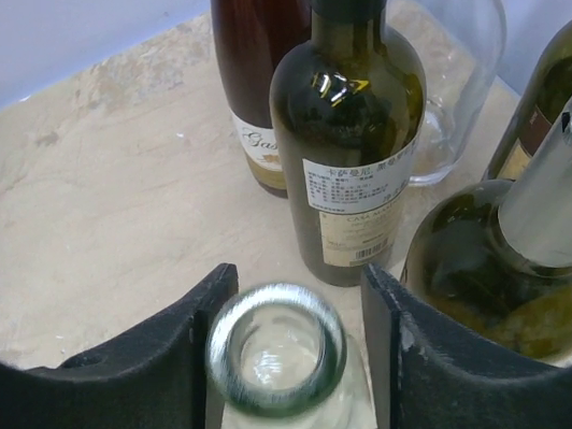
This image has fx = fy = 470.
> which is nearer, pixel (25,271) or the dark green labelled bottle at (347,122)
The dark green labelled bottle at (347,122)
> What distance separates pixel (27,269) from the camera, in mm? A rough figure will do. Don't use digits.
Four hundred seven millimetres
> Estimate the camera's range to pixel (37,152). (Unit: mm) A rough figure will do. Don't use digits.
Four hundred sixty-six millimetres
> Based on this photo, what's the distance between the dark green labelled bottle at (347,122) and pixel (445,359), in mm? A rough figure will do. Don't use digits.
One hundred thirty-nine millimetres
> Tell me how far into the scene pixel (445,359) sits, measured from the camera. (Unit: mm) A rough figure will do. Don't use digits.
Seventy-four millimetres
